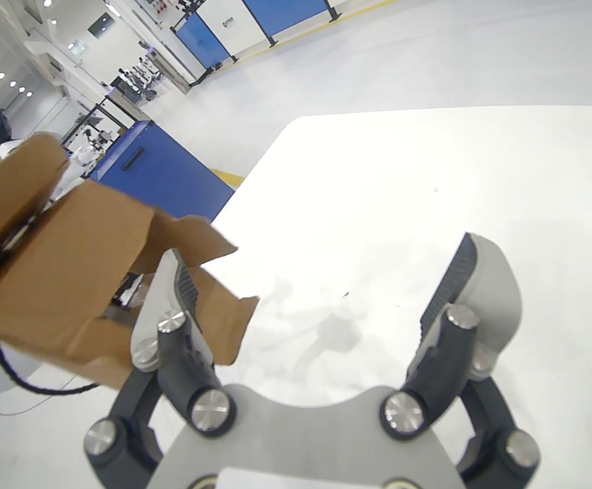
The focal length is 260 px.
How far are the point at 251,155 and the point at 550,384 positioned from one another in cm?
243.9

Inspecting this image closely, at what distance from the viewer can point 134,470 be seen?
0.061 m

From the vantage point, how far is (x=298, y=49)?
323.8 centimetres

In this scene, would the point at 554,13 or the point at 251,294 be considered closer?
the point at 251,294

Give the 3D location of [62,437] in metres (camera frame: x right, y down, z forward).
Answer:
(-1.634, 1.358, 1.746)

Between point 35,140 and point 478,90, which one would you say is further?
point 478,90

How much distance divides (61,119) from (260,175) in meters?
6.806

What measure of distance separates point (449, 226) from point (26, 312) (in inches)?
16.17

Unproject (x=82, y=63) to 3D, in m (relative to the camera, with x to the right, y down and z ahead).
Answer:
(-4.368, -3.683, 4.973)

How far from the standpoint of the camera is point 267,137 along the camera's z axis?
2402mm

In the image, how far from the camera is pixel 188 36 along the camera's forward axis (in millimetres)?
4758

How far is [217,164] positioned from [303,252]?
8.350 feet

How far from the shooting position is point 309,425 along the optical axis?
5.6 cm

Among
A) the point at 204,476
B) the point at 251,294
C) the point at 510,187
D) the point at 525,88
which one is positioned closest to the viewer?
the point at 204,476

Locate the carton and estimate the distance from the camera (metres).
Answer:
(60, 265), 0.115 metres

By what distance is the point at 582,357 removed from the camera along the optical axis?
0.217 meters

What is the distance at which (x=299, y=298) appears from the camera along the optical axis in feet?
1.402

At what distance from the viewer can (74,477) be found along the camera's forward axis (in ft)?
4.904
